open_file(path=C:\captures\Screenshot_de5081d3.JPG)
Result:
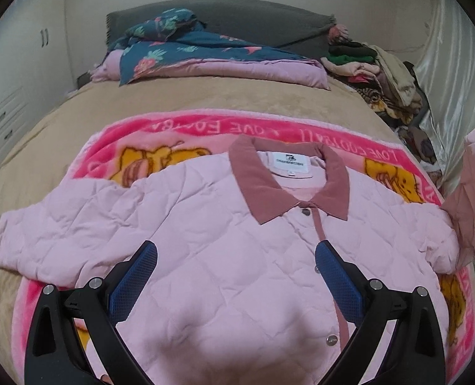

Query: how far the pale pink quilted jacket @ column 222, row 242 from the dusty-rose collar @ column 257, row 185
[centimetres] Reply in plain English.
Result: ~11 centimetres
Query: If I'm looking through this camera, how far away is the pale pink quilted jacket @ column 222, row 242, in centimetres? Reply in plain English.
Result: It's about 24 centimetres away.
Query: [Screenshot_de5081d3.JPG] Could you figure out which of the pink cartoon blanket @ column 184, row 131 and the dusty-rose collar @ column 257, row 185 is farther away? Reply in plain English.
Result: That's the pink cartoon blanket.
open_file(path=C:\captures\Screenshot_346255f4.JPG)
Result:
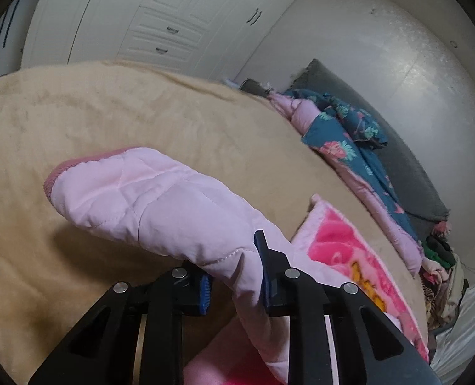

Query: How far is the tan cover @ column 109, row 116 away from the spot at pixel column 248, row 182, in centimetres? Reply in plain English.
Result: The distance is about 31 centimetres.
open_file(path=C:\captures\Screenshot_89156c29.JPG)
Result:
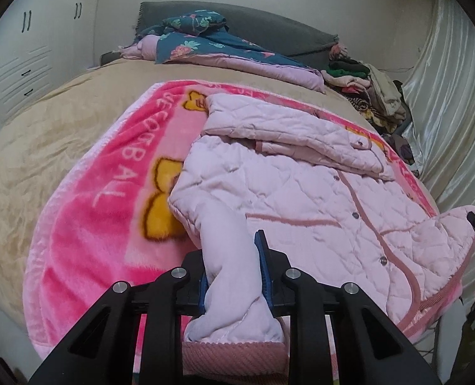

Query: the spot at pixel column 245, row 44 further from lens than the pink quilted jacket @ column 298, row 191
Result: Yes
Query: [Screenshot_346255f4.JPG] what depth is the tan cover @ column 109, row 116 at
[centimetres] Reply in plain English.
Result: Roughly 28 centimetres.
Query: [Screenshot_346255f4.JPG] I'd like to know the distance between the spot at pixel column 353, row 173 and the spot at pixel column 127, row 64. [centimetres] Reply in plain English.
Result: Close to 116 centimetres.
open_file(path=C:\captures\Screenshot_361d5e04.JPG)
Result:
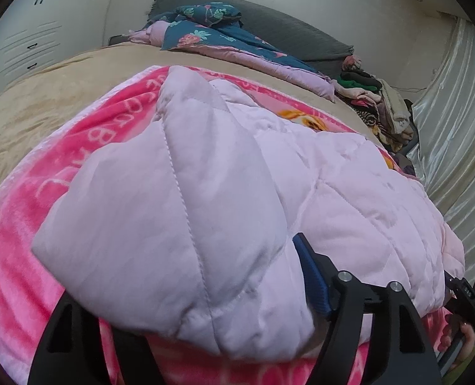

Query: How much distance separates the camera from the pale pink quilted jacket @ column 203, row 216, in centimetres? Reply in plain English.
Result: Maybe 6 centimetres.
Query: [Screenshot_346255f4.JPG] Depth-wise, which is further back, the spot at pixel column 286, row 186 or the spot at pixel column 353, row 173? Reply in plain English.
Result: I think the spot at pixel column 353, row 173.
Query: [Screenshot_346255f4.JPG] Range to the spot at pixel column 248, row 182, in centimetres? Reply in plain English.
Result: It's 39 centimetres away.
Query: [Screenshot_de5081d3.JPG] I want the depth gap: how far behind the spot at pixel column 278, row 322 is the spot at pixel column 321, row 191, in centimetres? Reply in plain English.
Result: Around 13 centimetres, I think.
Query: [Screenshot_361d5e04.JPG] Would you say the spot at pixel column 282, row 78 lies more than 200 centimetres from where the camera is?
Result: No
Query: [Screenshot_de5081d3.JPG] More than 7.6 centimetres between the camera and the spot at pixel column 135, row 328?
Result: Yes
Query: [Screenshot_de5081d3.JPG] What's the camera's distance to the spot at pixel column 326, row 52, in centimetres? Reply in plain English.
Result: I'd estimate 131 centimetres.
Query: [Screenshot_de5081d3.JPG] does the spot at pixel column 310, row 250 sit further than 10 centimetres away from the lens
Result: Yes
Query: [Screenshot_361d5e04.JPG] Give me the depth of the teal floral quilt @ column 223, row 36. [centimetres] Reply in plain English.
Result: Around 93 centimetres.
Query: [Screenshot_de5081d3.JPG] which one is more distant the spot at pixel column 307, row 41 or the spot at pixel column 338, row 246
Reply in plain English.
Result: Farther: the spot at pixel column 307, row 41
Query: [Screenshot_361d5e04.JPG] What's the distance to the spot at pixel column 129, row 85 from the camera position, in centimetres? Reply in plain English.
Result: 34 centimetres, roughly.
